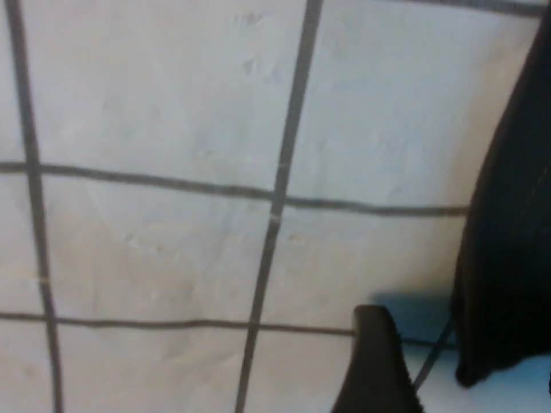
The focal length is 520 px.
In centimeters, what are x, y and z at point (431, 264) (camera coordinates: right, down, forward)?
(3.7, 1.4, 12.1)

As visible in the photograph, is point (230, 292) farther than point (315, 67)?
Yes

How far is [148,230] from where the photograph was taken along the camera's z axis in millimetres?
111

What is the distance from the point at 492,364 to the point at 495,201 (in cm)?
5.1

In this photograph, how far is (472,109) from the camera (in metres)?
0.099

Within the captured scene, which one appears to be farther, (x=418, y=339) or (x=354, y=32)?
(x=418, y=339)

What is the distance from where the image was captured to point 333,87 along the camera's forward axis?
0.096m

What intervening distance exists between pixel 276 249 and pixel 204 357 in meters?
0.040

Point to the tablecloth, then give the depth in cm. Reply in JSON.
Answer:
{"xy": [146, 241], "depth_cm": 11.3}

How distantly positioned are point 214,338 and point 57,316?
38mm

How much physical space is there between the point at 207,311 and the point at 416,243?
52mm

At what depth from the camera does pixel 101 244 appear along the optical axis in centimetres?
11.2

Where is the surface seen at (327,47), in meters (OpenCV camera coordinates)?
(0.009, -0.028, 0.091)

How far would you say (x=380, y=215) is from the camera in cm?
11.2

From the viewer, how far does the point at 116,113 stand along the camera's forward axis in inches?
3.79

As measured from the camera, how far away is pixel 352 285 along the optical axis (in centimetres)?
12.3

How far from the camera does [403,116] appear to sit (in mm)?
99
